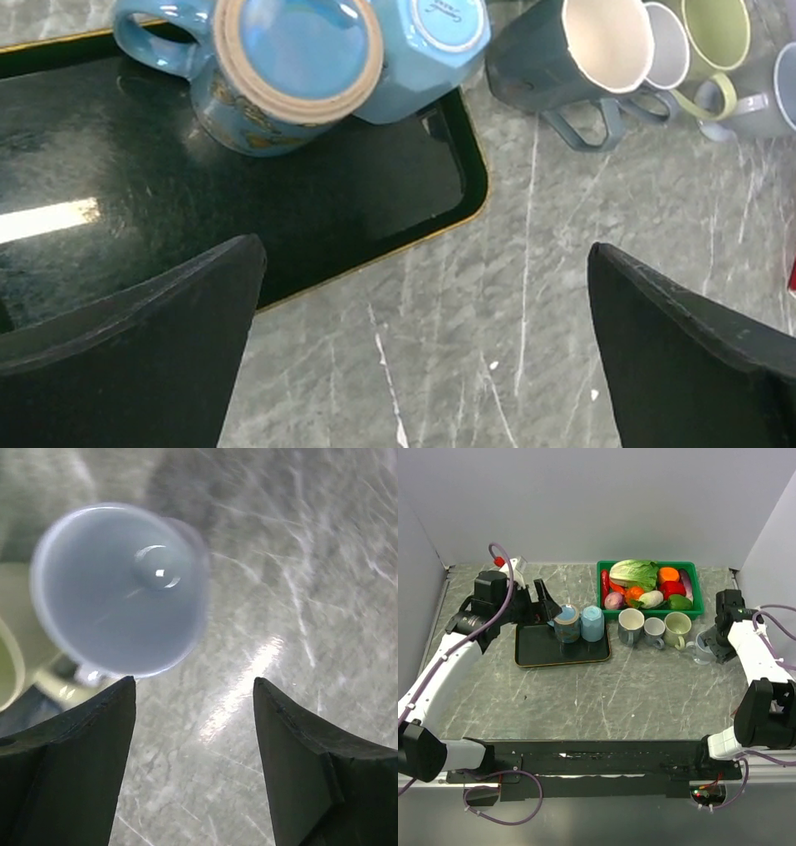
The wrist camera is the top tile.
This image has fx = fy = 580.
Prompt: gap between jaw tips and the light-blue faceted cup located at [430, 39]?
Response: 0.193 m

